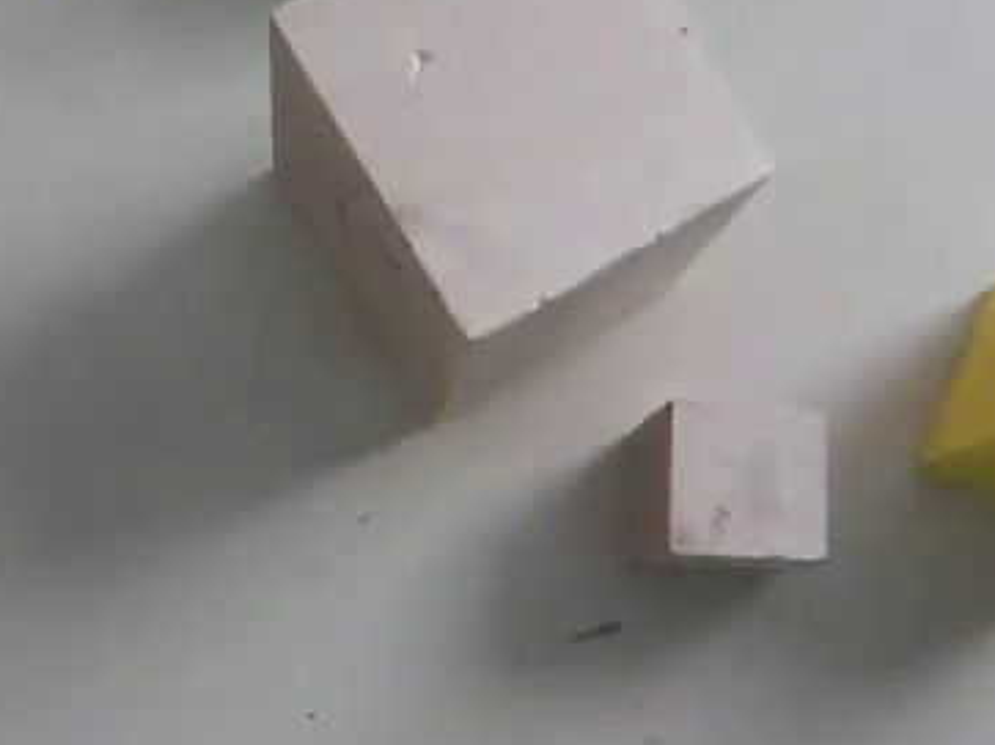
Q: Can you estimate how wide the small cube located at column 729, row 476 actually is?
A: 4.8 cm.
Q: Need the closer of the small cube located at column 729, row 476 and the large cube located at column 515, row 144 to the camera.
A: The large cube.
